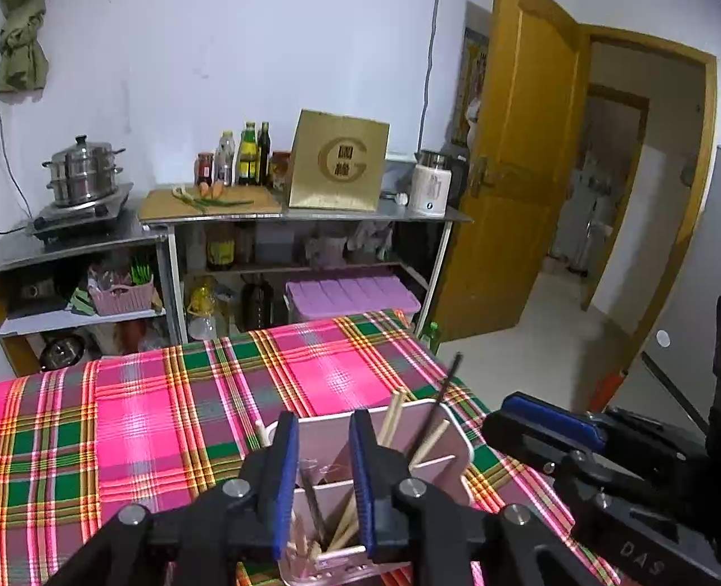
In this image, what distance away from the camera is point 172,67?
0.972m

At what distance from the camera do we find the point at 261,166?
1291mm

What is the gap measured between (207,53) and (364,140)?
2.427 ft

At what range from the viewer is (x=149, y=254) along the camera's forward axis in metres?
0.935

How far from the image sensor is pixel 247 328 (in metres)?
1.546

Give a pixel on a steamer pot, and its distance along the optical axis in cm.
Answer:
(82, 171), 76.7 cm

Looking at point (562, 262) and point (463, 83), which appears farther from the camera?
point (562, 262)

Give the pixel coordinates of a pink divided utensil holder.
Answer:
[444, 455]

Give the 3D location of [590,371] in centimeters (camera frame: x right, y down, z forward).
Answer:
(151.2, 45.0, 184.2)

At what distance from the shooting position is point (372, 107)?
4.594ft

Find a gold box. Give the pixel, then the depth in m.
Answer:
[337, 162], 1.018 m

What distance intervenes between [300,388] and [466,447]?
0.263 m

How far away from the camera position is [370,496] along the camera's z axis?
0.075 metres

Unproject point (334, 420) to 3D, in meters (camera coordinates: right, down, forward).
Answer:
(-0.018, 0.093, 0.242)

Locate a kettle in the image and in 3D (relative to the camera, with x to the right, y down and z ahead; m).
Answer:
[430,190], at (0.259, -0.373, 1.209)

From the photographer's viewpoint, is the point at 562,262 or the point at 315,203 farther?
the point at 562,262

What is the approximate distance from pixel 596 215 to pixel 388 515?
4.531m

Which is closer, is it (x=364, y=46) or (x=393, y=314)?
(x=393, y=314)

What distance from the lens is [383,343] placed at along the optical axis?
1.830 ft

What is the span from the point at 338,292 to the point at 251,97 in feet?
2.931

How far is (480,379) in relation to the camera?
1.590m

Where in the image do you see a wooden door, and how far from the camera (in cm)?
(512, 154), 137.6 cm
